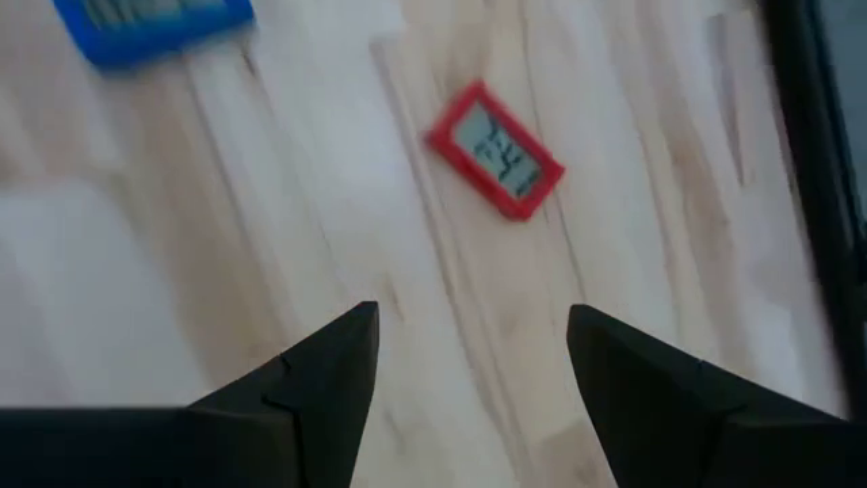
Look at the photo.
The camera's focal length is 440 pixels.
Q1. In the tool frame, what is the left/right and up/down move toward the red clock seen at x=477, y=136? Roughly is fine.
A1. 1 centimeter right / 3 centimeters up

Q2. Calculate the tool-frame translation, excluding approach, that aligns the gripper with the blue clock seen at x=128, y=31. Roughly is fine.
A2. 12 centimeters left / 7 centimeters up

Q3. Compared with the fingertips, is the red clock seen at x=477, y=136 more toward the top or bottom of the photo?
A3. Top

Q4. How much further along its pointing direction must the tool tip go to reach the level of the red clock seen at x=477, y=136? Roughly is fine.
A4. 12 centimeters

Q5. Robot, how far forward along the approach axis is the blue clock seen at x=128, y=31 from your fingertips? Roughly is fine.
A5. 8 centimeters

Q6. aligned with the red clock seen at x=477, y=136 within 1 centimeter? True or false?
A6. False

